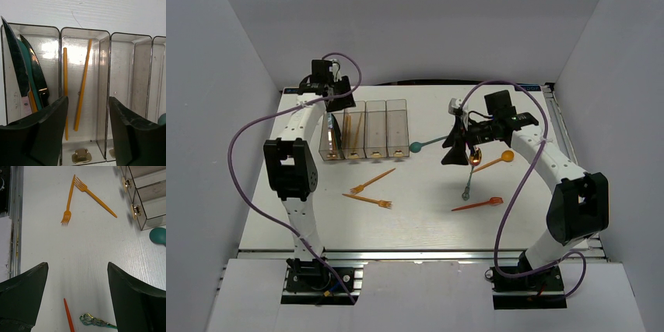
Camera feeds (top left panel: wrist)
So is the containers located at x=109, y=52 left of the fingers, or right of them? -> Right, I think.
